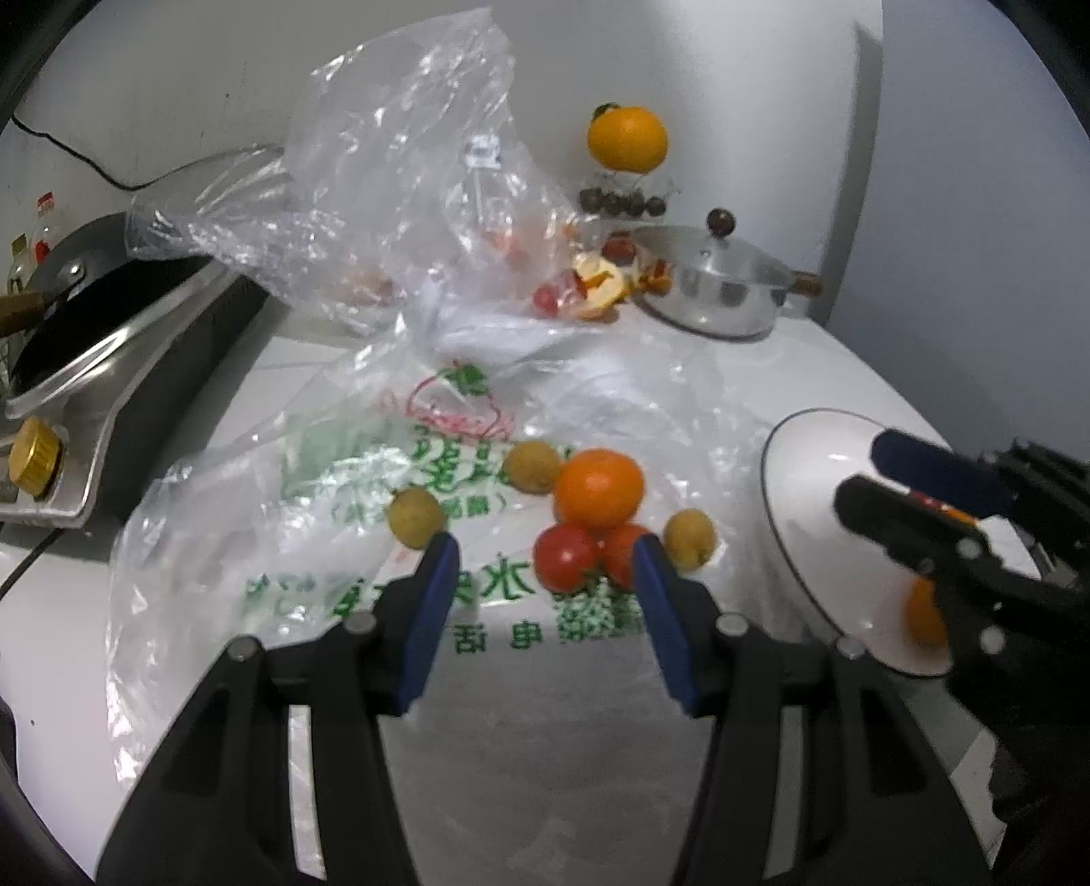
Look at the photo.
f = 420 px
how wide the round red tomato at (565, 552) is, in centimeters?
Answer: 2.5 cm
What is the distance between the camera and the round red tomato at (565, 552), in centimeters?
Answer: 15.3 cm
